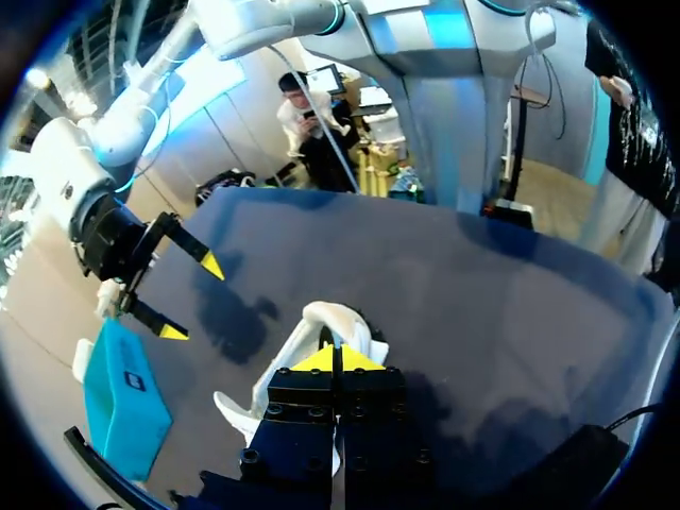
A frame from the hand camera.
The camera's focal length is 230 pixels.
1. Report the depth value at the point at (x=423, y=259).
The camera sees the point at (x=423, y=259) at a depth of 13.1 in.
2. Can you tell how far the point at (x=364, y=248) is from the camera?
Measured from the camera, the point at (x=364, y=248) is 15.2 in away.
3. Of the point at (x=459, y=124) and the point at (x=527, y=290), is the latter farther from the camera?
no
